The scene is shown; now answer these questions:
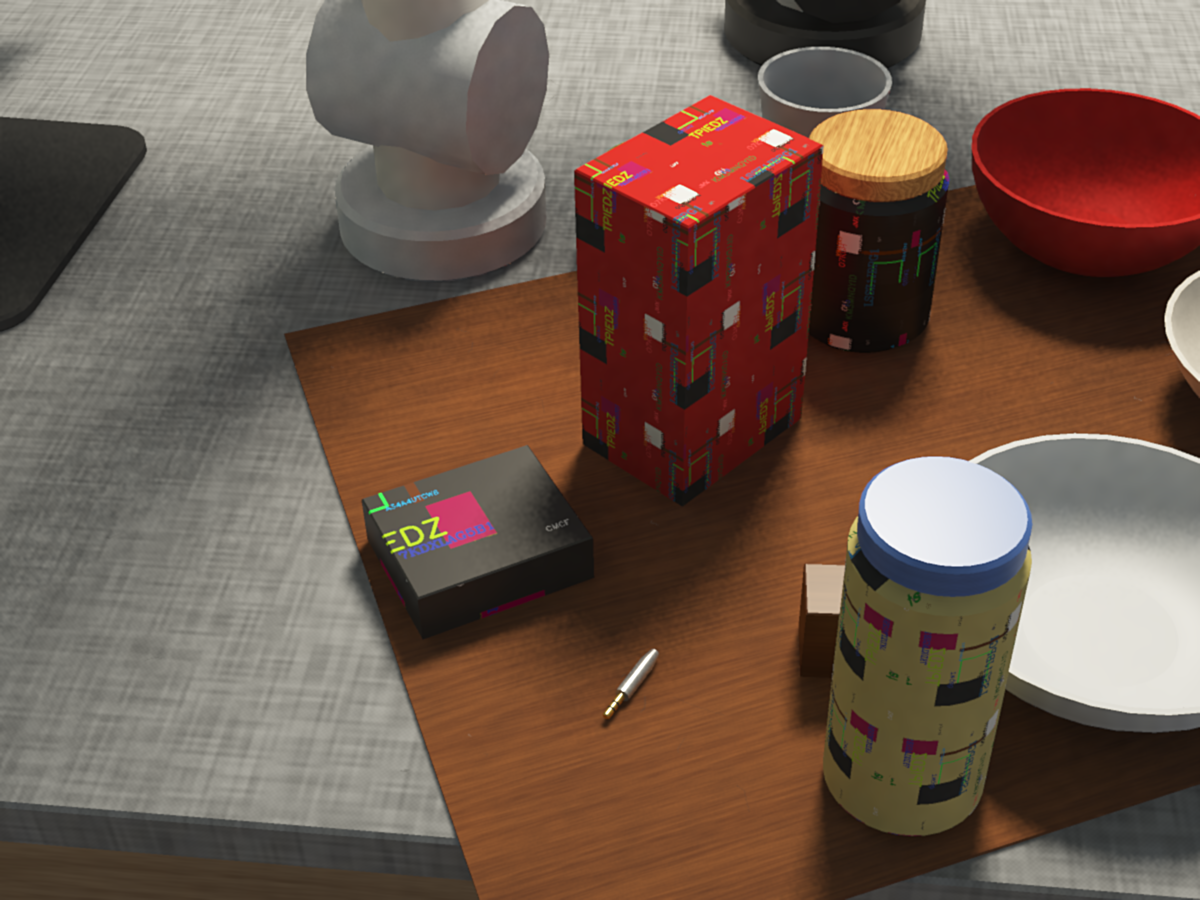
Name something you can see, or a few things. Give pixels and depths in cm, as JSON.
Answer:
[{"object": "box", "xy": [695, 293], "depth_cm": 73.1}]

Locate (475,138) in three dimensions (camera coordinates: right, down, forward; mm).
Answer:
(-68, -170, 900)

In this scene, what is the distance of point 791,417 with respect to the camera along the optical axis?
85.1cm

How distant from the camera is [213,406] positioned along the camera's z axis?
879 millimetres

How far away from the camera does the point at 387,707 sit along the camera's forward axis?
721mm

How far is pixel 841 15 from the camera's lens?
1115 millimetres

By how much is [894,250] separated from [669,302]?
16.9cm

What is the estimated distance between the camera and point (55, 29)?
1212 millimetres

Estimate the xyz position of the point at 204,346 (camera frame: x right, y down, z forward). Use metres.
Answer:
(-0.220, -0.058, 0.919)

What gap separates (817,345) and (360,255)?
0.895ft

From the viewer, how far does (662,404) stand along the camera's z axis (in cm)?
78.0

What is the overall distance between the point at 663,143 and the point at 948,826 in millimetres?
325

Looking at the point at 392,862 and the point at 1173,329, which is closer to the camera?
the point at 392,862

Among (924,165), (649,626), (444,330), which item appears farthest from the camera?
(444,330)

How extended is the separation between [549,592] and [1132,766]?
26.5 cm

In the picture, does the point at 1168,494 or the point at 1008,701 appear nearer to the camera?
the point at 1008,701

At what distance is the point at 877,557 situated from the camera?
577 mm

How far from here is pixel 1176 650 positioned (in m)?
0.730
